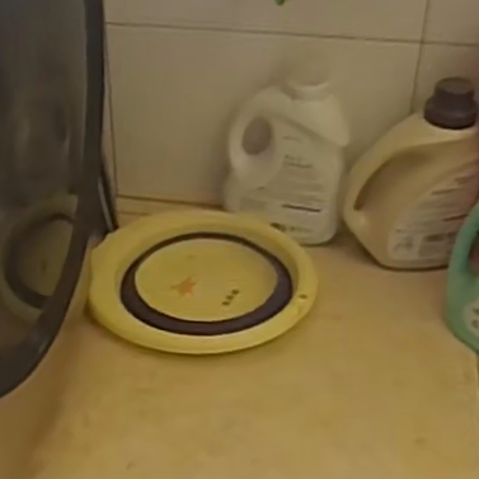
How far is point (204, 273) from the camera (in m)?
1.166
